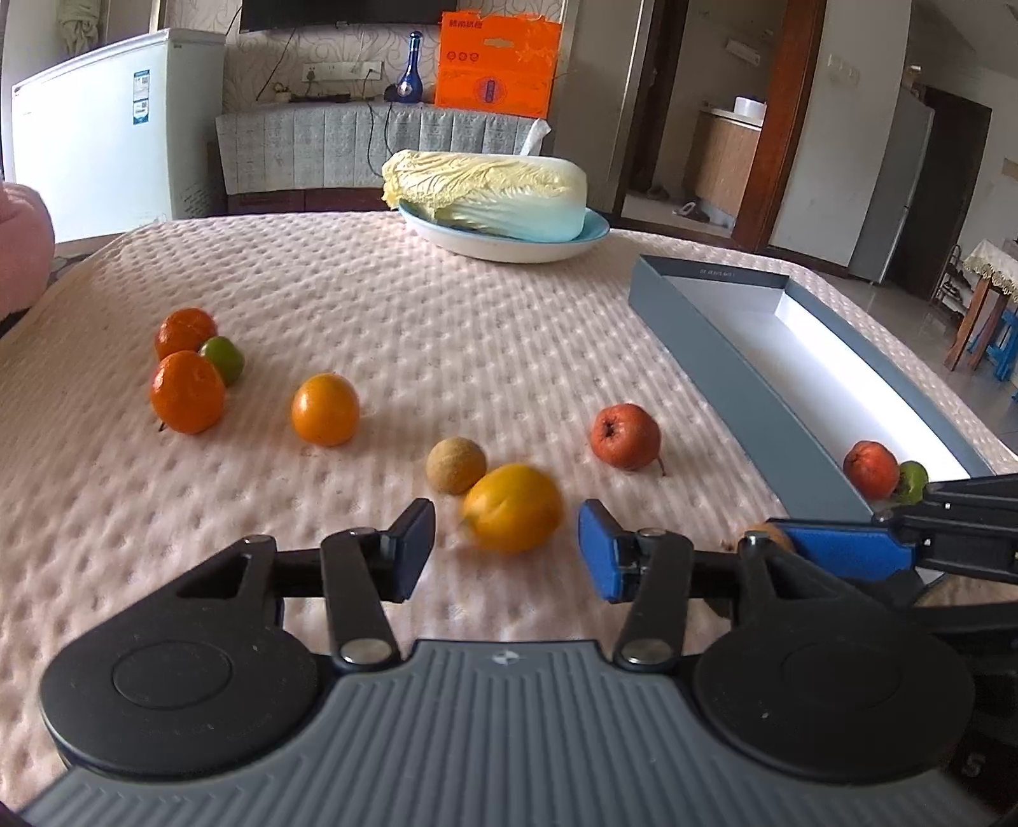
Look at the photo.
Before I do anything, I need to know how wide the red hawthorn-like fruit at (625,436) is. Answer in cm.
3.4 cm.

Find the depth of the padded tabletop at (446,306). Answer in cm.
32.7 cm.

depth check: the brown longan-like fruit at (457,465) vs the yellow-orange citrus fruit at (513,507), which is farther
The brown longan-like fruit.

